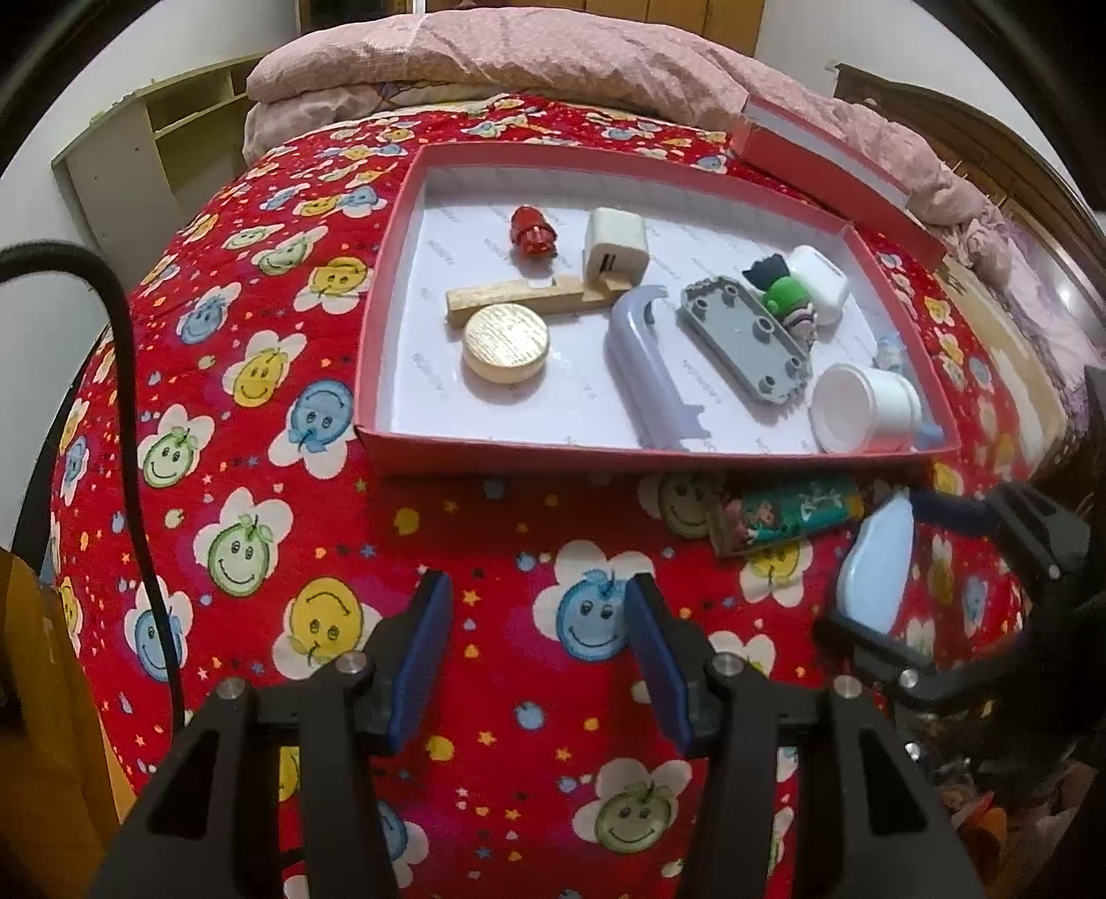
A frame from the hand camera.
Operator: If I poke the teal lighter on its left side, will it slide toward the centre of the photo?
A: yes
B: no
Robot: B: no
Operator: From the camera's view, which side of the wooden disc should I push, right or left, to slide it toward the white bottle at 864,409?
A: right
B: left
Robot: B: left
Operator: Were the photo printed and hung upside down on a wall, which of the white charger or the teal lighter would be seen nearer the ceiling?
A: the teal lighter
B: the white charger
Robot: A: the teal lighter
